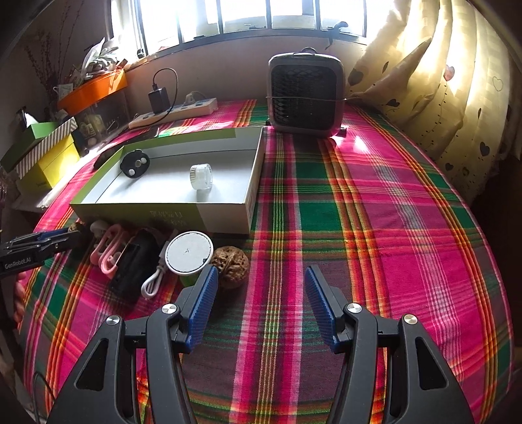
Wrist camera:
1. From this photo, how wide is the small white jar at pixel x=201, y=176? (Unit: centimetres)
2.4 centimetres.
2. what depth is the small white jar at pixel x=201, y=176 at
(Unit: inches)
7.7 inches.
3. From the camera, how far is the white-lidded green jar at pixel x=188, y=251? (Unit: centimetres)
12.5 centimetres.
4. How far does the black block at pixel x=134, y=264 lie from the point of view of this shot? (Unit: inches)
5.2 inches.
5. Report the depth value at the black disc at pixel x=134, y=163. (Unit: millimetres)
244 millimetres.
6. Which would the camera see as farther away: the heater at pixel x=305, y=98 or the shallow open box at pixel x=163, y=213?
The heater.
